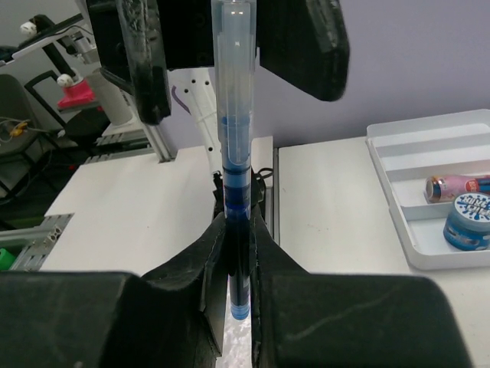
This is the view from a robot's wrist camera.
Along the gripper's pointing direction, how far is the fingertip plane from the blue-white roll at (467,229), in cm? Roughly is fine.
15 cm.

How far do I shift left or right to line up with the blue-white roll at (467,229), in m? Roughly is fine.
Right 0.32 m.

